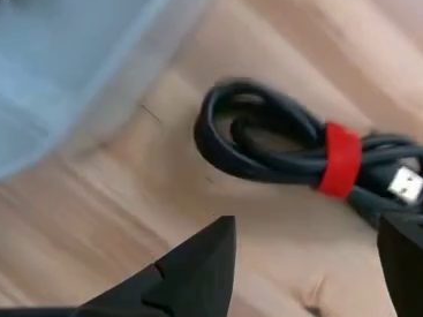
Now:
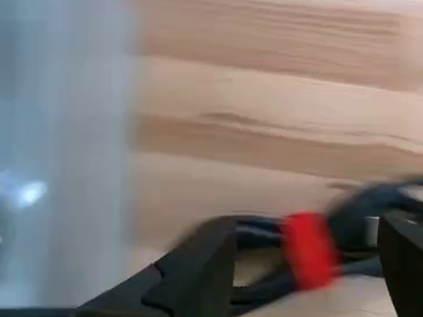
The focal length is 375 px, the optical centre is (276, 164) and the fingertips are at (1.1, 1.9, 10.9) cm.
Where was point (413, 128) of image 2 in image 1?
out of view
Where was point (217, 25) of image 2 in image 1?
out of view
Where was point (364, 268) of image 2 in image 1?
[371, 204]
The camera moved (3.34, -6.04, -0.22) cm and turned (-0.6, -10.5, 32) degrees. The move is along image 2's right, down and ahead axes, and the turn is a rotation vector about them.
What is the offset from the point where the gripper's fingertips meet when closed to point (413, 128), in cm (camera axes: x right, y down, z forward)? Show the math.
In image 1: out of view, so can't triangulate
Estimated depth ~ 18.0 cm
Right of the camera = (x - centre x) * depth / focal length = (413 - 276) * 18.0 / 375 = 6.6 cm
Down from the camera = (y - centre y) * depth / focal length = (128 - 164) * 18.0 / 375 = -1.7 cm
Offset = (right, down, depth) - fingertips = (6.6, -1.7, 18.0) - (1.1, 1.9, 10.9) = (5.5, -3.6, 7.1) cm
Between the fingers? no
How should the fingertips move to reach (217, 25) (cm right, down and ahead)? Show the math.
In image 1: out of view, so can't triangulate
Estimated depth ~ 17.7 cm
Right of the camera = (x - centre x) * depth / focal length = (217 - 276) * 17.7 / 375 = -2.8 cm
Down from the camera = (y - centre y) * depth / focal length = (25 - 164) * 17.7 / 375 = -6.6 cm
Offset = (right, down, depth) - fingertips = (-2.8, -6.6, 17.7) - (1.1, 1.9, 10.9) = (-3.9, -8.5, 6.8) cm
Between the fingers? no
